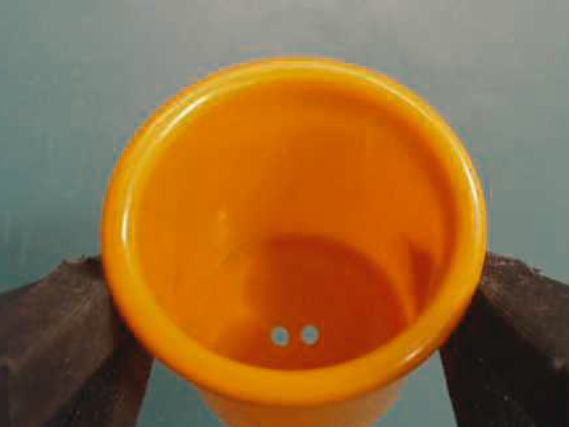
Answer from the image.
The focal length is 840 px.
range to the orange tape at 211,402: no orange tape visible
cup pixel: 294,233
